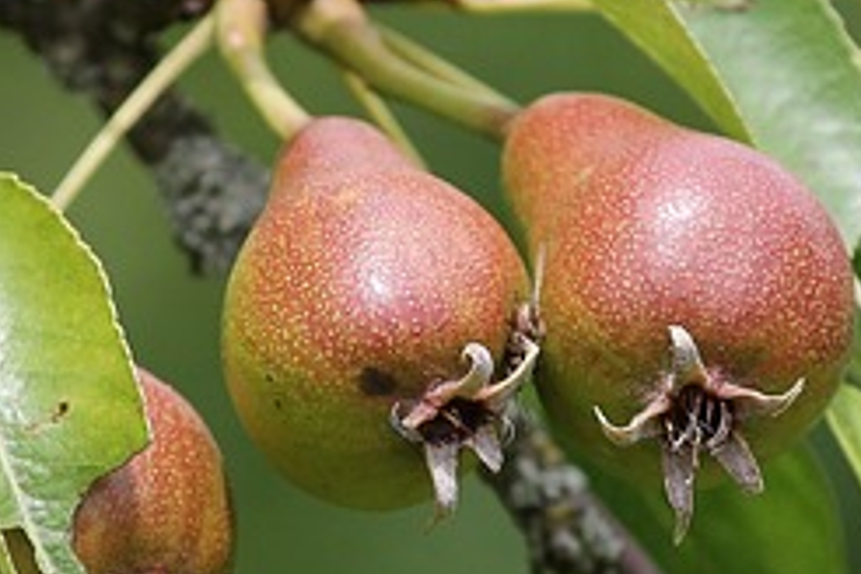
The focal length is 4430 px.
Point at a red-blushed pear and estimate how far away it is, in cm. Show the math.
Pixel: (673, 292)
Edges: (568, 96), (757, 488)
Apparent span = √((757 − 568)² + (488 − 96)²) = 435 px
Physical span ≈ 4.1 cm
Depth = focal length × physical span ÷ apparent span = 4430 × 4.1 ÷ 435 = 41.8 cm
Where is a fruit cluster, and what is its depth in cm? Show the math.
Pixel: (596, 323)
Edges: (225, 323), (848, 288)
Apparent span = √((848 − 225)² + (323 − 288)²) = 624 px
Physical span ≈ 5.9 cm
Depth = focal length × physical span ÷ apparent span = 4430 × 5.9 ÷ 624 = 41.9 cm
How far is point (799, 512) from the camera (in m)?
0.53
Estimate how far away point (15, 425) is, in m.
0.41
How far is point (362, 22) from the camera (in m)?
0.50
